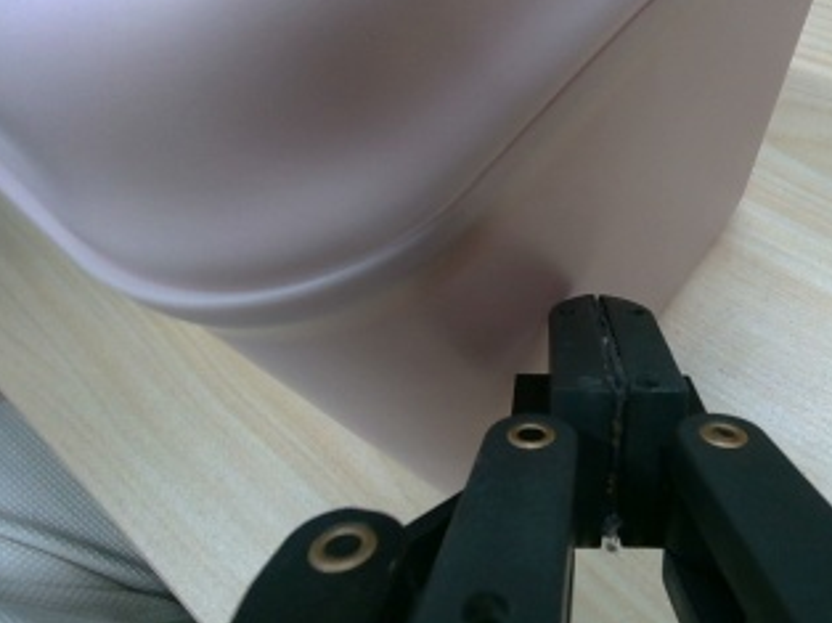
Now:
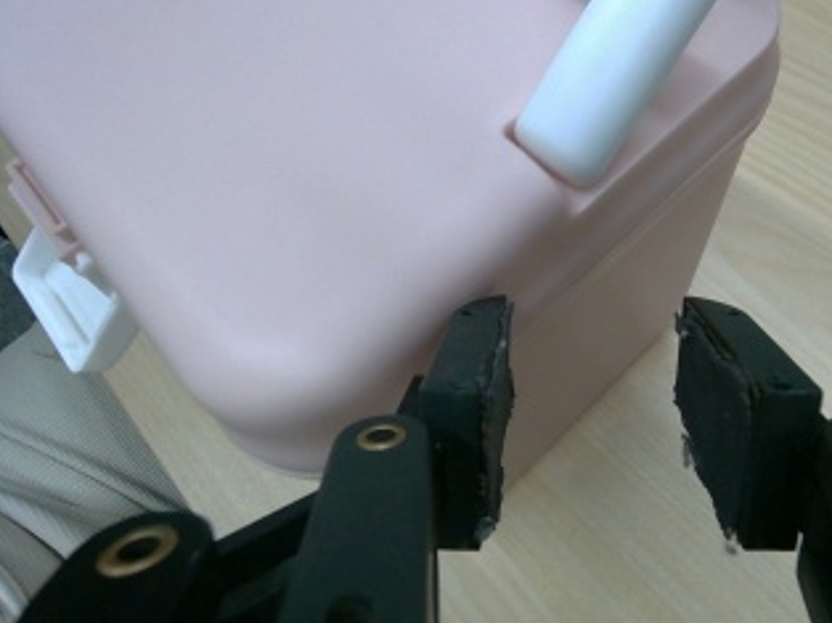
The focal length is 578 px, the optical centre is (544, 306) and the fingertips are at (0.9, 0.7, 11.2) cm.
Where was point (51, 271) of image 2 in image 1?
out of view
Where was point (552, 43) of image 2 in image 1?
out of view
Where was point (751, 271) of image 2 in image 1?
[810, 155]
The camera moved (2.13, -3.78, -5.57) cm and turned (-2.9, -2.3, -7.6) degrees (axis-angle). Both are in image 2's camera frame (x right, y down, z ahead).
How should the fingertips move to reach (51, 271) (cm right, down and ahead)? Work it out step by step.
Match in image 1: out of view, so can't triangulate
Depth by eye ≈ 15.8 cm
Right of the camera = (x − centre x) × depth ÷ focal length = (51 − 544) × 15.8 ÷ 578 = -13.5 cm
Down from the camera = (y − centre y) × depth ÷ focal length = (271 − 306) × 15.8 ÷ 578 = -1.0 cm
Offset = (right, down, depth) − fingertips = (-13.5, -1.0, 15.8) − (0.9, 0.7, 11.2) = (-14.4, -1.7, 4.6) cm
Is that point where the fingertips would close? no
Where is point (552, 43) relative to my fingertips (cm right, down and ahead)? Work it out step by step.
Match in image 1: out of view, so can't triangulate
Depth by eye ≈ 9.8 cm
Right of the camera = (x − centre x) × depth ÷ focal length = (552 − 544) × 9.8 ÷ 578 = 0.1 cm
Down from the camera = (y − centre y) × depth ÷ focal length = (43 − 306) × 9.8 ÷ 578 = -4.5 cm
Offset = (right, down, depth) − fingertips = (0.1, -4.5, 9.8) − (0.9, 0.7, 11.2) = (-0.8, -5.2, -1.4) cm
Is that point where the fingertips would close? no
